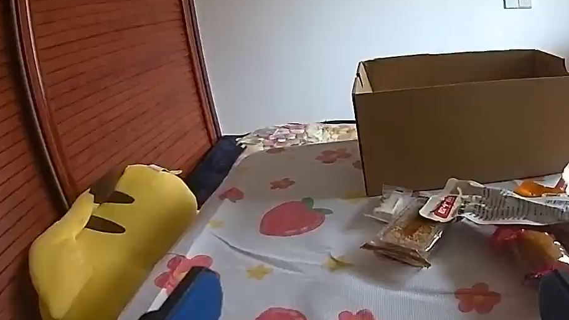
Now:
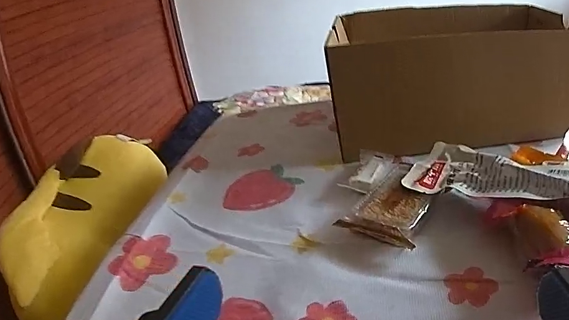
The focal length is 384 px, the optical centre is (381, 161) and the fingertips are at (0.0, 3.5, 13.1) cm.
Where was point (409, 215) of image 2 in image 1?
[426, 239]
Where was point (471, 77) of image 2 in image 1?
[480, 120]
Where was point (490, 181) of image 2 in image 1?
[495, 211]
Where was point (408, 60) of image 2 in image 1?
[424, 106]
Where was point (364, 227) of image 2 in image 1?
[387, 250]
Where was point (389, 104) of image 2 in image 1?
[408, 144]
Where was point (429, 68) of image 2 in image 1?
[442, 112]
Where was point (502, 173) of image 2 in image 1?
[505, 204]
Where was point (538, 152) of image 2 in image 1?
[539, 185]
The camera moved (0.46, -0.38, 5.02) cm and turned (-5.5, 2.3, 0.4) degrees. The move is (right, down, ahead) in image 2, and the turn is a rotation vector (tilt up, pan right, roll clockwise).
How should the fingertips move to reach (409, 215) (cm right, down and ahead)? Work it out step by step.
Same point in image 1: (426, 239)
Lens distortion: too large to triangulate
Depth by eye ≈ 27.8 cm
Right of the camera = (x - centre x) * depth / focal length = (409 - 381) * 27.8 / 384 = 2.0 cm
Down from the camera = (y - centre y) * depth / focal length = (215 - 161) * 27.8 / 384 = 3.9 cm
From the fingertips = (right, down, depth) - fingertips = (2.0, 3.9, 27.8) - (0.0, 3.5, 13.1) = (2.0, 0.4, 14.7) cm
Would closing now pinch that exact spot? no
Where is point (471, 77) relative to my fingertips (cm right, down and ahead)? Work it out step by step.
Same point in image 1: (480, 120)
Lens distortion: small
Corrected for the turn = (480, 120) rotated by (5.5, -2.3, -0.4) degrees = (465, 82)
Disparity in x = 465 - 471 = -6 px, too small to triangulate
Depth by eye ≈ 35.4 cm
Right of the camera ≈ 8.6 cm
Down from the camera ≈ -8.0 cm
From the fingertips = (right, down, depth) - fingertips = (8.6, -8.0, 35.4) - (0.0, 3.5, 13.1) = (8.6, -11.5, 22.3) cm
Would closing now pinch that exact spot? no
